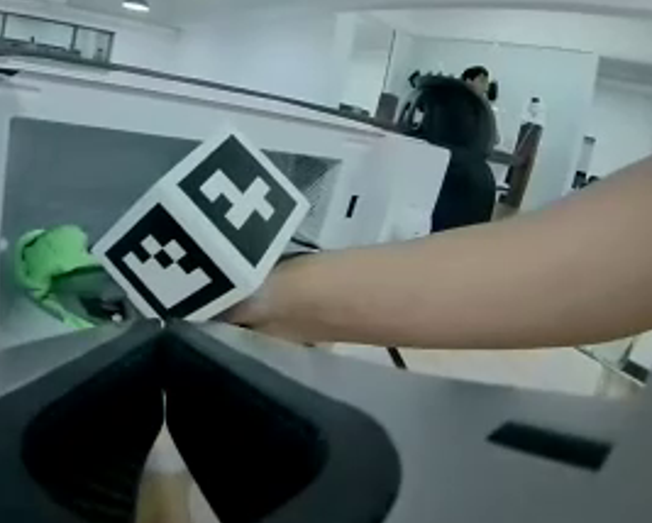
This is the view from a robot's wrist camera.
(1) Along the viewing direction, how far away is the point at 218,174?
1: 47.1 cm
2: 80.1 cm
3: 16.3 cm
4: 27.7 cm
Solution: 3
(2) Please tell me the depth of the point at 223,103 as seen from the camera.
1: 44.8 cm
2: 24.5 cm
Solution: 2
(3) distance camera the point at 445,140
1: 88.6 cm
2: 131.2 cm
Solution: 1
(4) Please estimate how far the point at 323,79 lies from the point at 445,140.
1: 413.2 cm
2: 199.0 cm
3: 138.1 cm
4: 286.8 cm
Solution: 1
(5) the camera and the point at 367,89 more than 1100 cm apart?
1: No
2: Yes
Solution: 1
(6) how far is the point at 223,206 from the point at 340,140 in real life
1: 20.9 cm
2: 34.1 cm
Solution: 1
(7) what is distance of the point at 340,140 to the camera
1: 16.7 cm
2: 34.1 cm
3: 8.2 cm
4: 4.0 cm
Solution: 2
